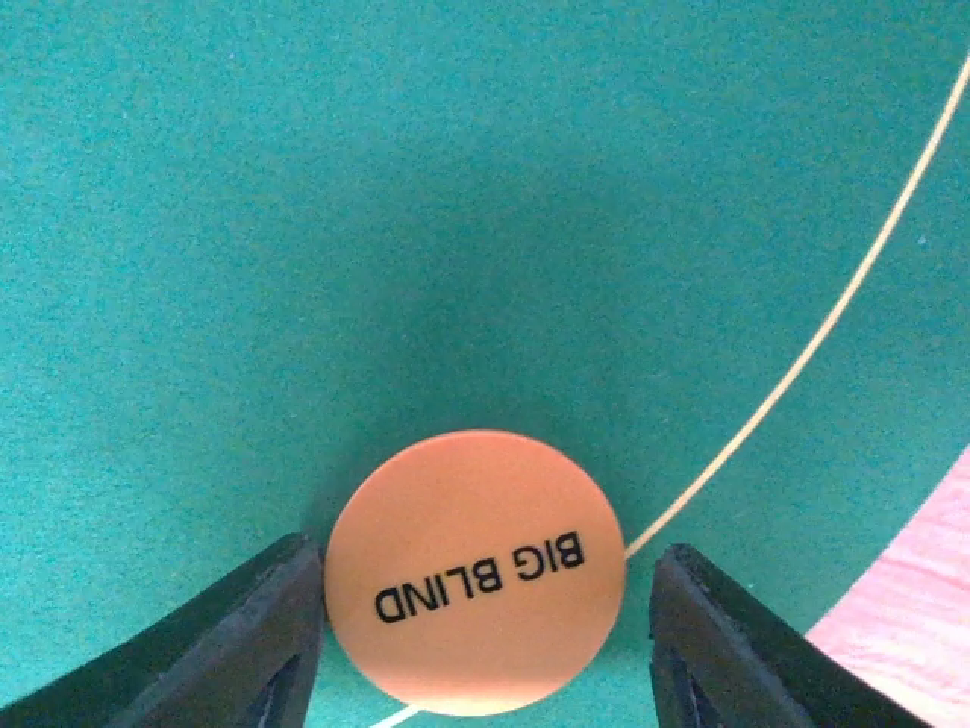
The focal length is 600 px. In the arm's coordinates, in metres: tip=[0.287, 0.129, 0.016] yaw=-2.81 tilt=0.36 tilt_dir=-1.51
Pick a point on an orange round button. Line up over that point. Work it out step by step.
Orange round button: at (476, 567)
Spot straight below the gripper: (492, 573)
Offset right in the picture ≈ -0.003 m
Offset up in the picture ≈ 0.002 m
Picture right, in the arm's axes = (cos(yaw), sin(yaw)) = (cos(-2.81), sin(-2.81)) = (-0.946, -0.326)
Picture up, in the arm's axes = (-sin(yaw), cos(yaw)) = (0.326, -0.946)
Move = offset right · picture right + offset up · picture up = -0.003 · (-0.946, -0.326) + 0.002 · (0.326, -0.946) = (0.003, -0.001) m
New position = tip + move = (0.287, 0.129) + (0.003, -0.001) = (0.290, 0.128) m
Distance to move = √(0.003² + (-0.001)²) = 0.003 m
Already lined up (within 0.02 m)? 0.003 < 0.02, so yes
